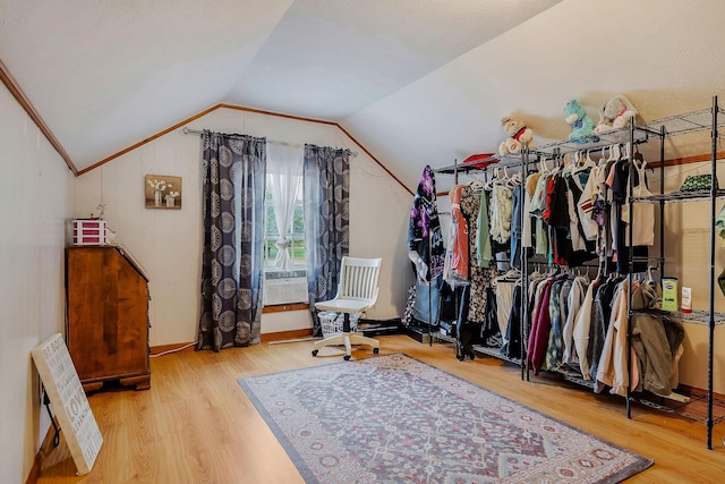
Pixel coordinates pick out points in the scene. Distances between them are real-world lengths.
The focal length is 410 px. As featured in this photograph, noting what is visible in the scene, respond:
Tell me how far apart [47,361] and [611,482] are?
2.66 m

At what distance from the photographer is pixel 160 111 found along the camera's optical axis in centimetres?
307

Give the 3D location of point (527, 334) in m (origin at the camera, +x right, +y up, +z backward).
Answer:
(1.26, -0.71, -3.17)

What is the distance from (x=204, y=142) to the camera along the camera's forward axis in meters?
4.05

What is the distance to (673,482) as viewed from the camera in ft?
6.07

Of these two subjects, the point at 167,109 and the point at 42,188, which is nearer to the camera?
the point at 42,188

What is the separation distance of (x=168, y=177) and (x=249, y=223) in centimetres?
86

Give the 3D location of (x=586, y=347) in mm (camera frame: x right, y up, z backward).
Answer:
(1467, -691, -2715)

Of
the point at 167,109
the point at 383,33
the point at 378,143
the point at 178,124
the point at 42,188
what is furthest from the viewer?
the point at 378,143

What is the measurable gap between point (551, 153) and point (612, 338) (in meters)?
1.57

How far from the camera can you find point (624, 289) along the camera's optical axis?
259cm

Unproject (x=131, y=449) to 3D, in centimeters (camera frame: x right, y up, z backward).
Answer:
(-120, -108, -216)

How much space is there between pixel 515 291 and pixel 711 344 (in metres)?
1.29

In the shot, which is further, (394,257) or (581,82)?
(394,257)

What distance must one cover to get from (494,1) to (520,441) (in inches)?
93.9

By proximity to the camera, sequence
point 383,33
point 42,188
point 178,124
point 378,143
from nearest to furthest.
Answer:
point 42,188 → point 383,33 → point 178,124 → point 378,143

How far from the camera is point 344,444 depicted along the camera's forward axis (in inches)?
86.5

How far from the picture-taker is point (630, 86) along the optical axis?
8.41 feet

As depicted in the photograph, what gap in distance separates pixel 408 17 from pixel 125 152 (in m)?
2.79

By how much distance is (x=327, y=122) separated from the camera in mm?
4742

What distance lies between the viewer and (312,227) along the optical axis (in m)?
4.57

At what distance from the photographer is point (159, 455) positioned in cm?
210

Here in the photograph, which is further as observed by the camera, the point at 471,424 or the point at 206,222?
the point at 206,222
